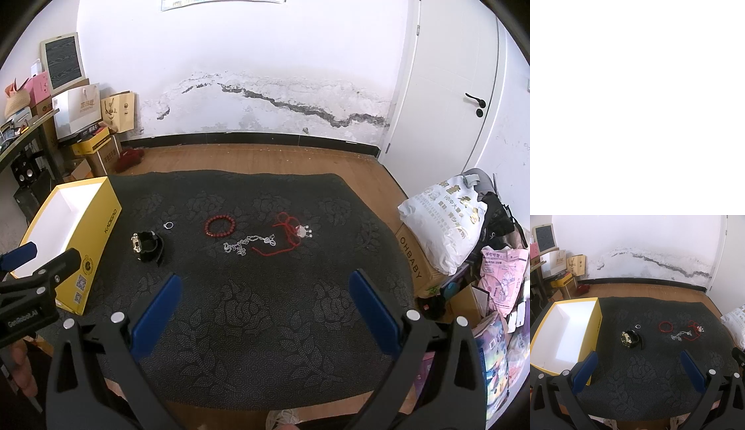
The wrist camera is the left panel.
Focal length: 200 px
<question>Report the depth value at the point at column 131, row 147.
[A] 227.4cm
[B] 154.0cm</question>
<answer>B</answer>
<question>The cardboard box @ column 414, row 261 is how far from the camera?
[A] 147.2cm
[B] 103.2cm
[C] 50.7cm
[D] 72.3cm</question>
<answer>D</answer>
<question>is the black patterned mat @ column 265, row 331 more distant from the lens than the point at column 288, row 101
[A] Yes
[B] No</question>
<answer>B</answer>
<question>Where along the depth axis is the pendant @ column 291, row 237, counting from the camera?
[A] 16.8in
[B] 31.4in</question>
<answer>A</answer>
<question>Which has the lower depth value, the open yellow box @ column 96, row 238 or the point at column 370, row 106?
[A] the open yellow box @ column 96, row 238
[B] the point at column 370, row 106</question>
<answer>A</answer>
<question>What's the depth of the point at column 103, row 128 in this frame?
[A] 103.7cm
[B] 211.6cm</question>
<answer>A</answer>
